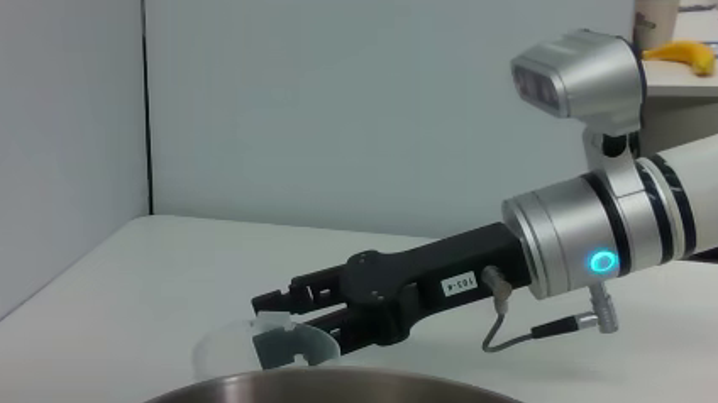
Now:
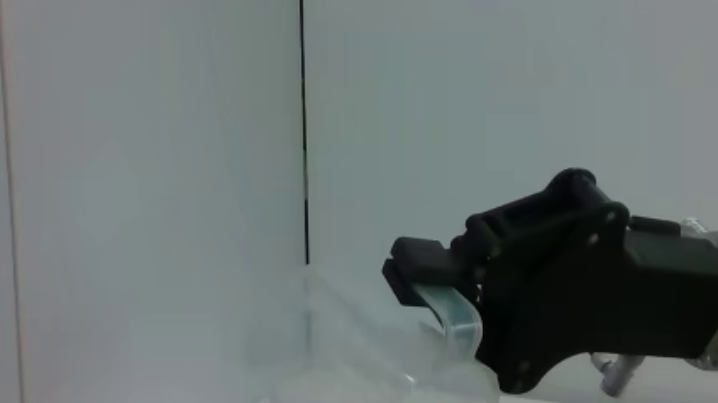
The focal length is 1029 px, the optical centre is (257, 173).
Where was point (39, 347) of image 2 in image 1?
out of view
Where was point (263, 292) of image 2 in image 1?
[104, 132]
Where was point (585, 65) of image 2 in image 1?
out of view
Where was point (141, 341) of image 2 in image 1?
out of view
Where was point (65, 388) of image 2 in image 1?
out of view
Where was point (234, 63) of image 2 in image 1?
out of view
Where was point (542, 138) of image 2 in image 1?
out of view
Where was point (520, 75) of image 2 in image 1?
out of view
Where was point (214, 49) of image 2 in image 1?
out of view
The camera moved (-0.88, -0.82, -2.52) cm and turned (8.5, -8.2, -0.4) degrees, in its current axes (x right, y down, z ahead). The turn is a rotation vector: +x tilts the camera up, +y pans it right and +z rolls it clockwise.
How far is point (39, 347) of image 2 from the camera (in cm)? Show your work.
Match in image 1: out of view, so can't triangulate
Estimated depth ≈ 59.3 cm
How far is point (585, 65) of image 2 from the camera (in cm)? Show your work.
Match in image 1: out of view, so can't triangulate
Estimated depth ≈ 80.4 cm
